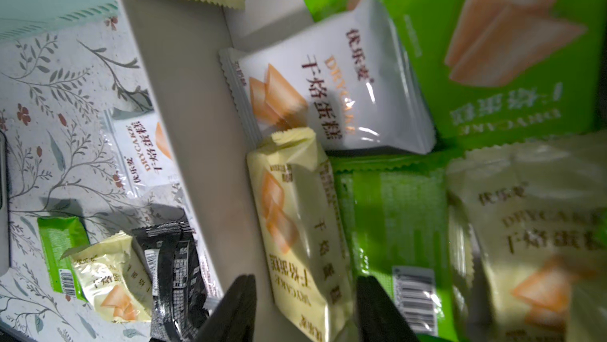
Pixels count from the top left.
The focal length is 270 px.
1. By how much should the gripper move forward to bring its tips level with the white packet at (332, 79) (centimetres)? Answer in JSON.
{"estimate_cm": 2.8}
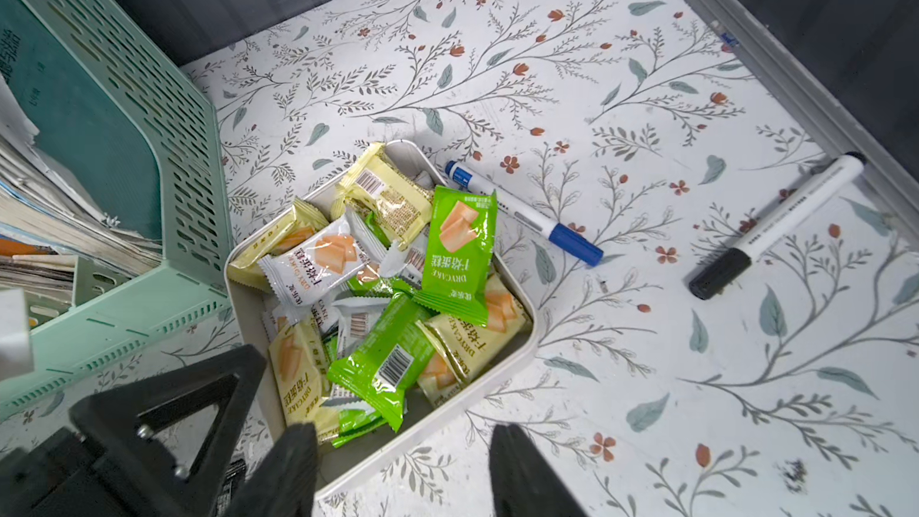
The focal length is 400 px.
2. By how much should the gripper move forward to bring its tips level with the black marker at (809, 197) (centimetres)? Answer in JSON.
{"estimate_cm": 18.7}
